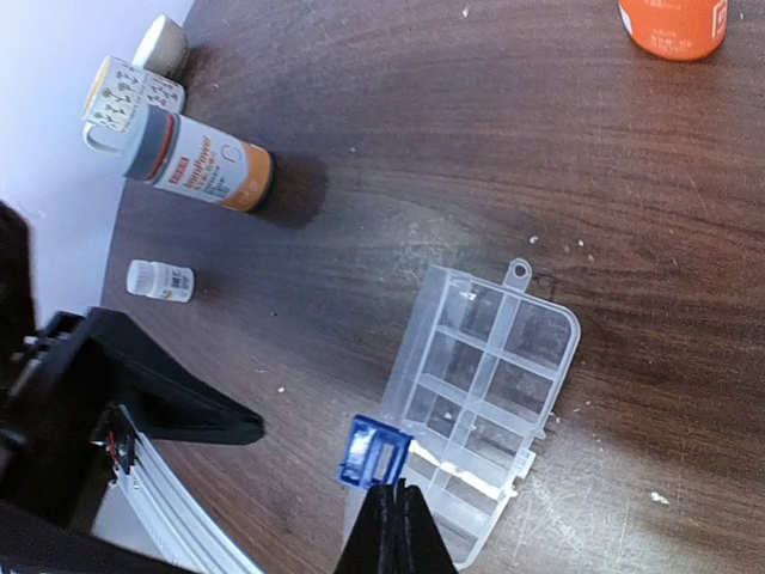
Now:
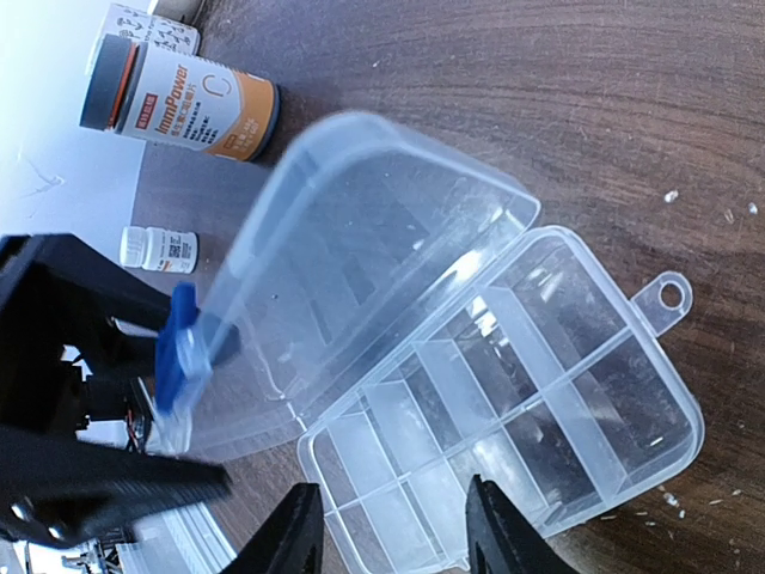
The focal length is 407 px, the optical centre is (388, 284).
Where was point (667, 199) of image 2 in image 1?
[531, 241]
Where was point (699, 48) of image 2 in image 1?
[557, 150]
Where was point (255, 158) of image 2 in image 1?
[253, 210]
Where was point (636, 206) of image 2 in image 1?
[513, 246]
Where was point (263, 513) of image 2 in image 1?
[263, 493]
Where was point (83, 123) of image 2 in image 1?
[126, 175]
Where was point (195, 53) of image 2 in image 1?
[182, 109]
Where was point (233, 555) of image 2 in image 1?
[228, 542]
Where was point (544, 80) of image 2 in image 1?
[464, 171]
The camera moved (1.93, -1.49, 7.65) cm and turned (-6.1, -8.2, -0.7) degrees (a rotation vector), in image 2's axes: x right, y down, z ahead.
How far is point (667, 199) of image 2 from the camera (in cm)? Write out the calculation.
In image 1: (531, 241)
Lens distortion: too large to triangulate
Depth ~ 8.2 cm
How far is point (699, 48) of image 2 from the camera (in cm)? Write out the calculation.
In image 1: (557, 150)
Lens distortion: too large to triangulate
Depth ~ 7.2 cm
